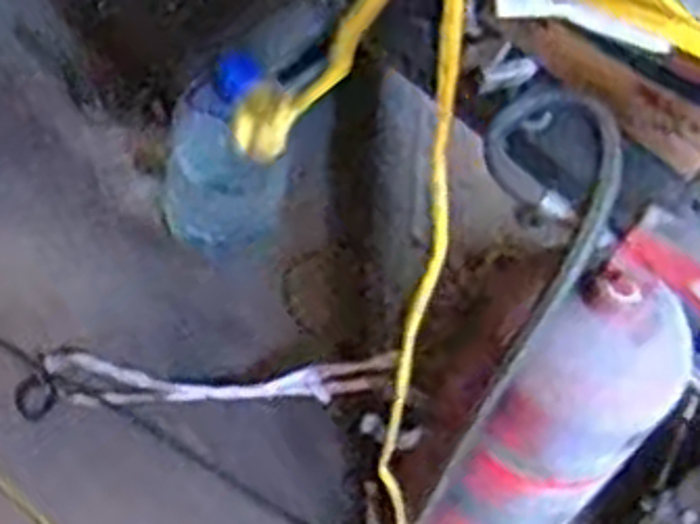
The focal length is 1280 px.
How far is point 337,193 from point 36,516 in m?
0.54

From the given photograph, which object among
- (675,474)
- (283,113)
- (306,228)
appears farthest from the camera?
(306,228)

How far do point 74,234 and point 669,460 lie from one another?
2.634 ft

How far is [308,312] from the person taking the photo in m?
1.67

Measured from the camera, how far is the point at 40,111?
172.0cm

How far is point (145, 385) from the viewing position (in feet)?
5.04

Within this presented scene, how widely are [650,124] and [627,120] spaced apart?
0.073 feet

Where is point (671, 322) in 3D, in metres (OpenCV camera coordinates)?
(0.245, 0.047, 1.013)

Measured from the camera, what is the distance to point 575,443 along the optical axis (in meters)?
1.07

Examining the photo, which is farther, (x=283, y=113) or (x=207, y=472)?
(x=207, y=472)

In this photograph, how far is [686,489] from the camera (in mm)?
1467

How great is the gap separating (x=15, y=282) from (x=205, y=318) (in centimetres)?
26.3

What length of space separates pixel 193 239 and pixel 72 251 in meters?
0.17

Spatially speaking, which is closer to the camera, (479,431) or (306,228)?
(479,431)

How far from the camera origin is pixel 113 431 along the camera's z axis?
1.54 m

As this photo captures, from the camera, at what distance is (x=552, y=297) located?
1023 millimetres

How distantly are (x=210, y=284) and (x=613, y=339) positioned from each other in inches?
30.49

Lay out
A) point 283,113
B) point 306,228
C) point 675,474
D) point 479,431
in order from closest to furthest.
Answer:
point 283,113 → point 479,431 → point 675,474 → point 306,228

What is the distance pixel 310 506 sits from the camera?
150.8 centimetres

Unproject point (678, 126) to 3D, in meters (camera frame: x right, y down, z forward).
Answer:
(0.285, -0.119, 1.162)

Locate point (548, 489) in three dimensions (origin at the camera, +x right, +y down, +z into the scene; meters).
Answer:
(0.173, 0.200, 1.144)

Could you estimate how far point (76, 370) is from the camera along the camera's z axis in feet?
5.08
